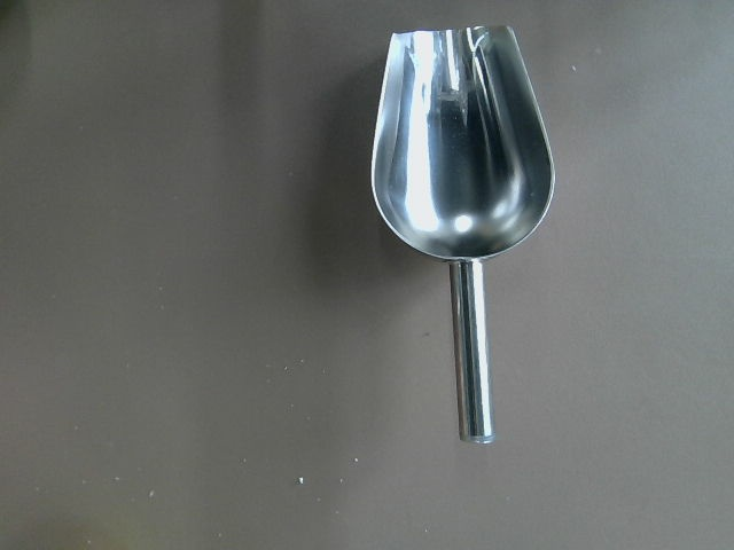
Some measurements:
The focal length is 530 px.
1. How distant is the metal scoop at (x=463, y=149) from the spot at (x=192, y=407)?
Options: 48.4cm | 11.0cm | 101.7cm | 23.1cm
23.1cm
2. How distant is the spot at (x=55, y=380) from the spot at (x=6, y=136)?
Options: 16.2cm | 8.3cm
16.2cm
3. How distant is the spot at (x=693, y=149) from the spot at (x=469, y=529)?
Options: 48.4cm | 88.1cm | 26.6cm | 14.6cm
26.6cm
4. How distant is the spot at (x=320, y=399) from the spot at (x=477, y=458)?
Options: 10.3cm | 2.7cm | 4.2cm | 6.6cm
10.3cm
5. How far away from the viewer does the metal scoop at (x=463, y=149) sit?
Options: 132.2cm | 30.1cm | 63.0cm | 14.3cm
30.1cm
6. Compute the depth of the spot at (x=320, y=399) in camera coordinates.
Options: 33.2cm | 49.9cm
33.2cm
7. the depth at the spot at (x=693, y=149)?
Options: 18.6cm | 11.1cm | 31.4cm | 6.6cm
31.4cm
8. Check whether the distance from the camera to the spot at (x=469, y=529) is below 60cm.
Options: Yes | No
Yes
